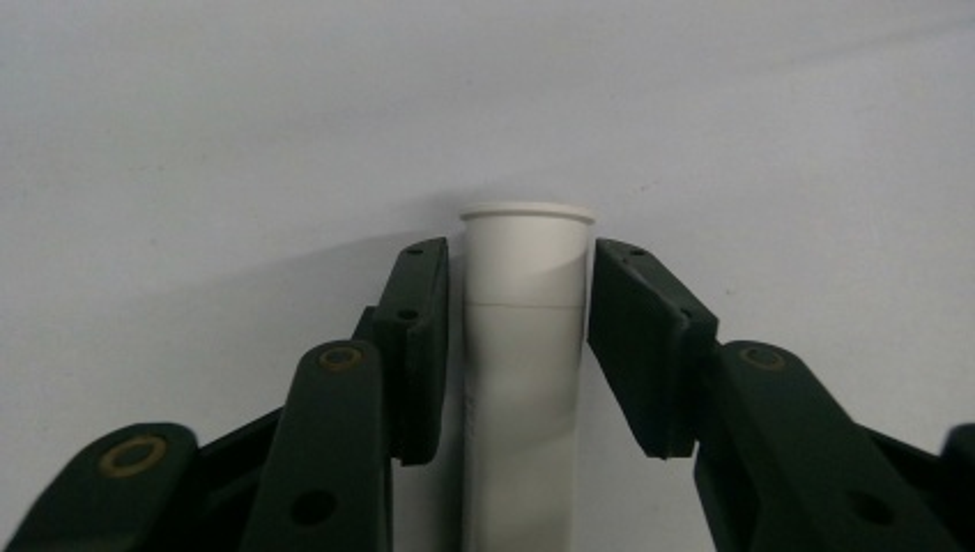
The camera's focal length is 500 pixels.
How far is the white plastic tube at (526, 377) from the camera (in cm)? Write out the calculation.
Physical span ≈ 2.0 cm
Endpoints: (467, 377), (578, 377)
Span in the image = 578 - 467 = 111 px
Distance from the camera = focal length · physical span / span in the image = 500 · 2.0 / 111 = 9.0 cm
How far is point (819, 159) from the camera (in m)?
0.123
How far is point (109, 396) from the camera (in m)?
0.102
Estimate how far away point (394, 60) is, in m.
0.112
